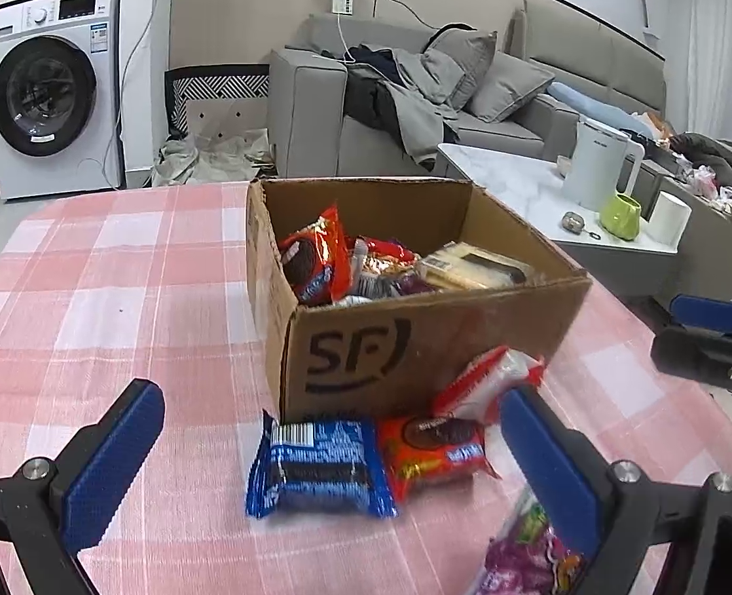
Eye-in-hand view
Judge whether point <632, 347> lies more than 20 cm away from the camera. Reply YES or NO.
YES
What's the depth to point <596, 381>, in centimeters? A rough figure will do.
34 cm.
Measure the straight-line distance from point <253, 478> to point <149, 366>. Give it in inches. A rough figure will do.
Roughly 5 in in a straight line.
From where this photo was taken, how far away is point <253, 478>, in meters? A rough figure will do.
Point <253, 478> sits about 0.21 m away.
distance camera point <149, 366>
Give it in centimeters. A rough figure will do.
It's 27 cm away.
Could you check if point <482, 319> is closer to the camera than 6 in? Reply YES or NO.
NO
